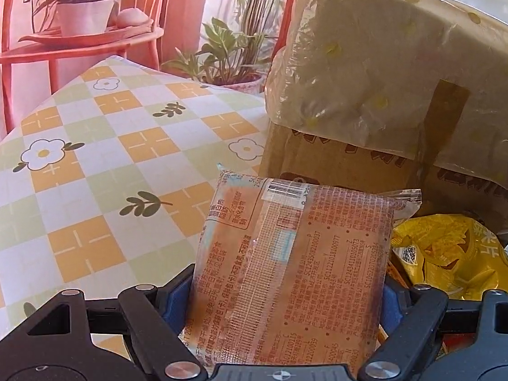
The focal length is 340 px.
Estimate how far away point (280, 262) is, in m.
0.126
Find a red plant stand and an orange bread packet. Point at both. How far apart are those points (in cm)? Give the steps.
Red plant stand: pixel (39, 52), depth ≈ 58.5 cm
Orange bread packet: pixel (293, 269), depth ≈ 12.4 cm
Gap across the image ≈ 66.1 cm
Depth gap = 58.5 − 12.4 = 46.1 cm
Total distance = √(gap across the image² + depth gap²) = √(66.1² + 46.1²) = 80.6 cm
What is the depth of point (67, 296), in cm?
8.2
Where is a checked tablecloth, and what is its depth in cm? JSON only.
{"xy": [85, 178], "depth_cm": 29.4}
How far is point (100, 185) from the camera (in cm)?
29.2
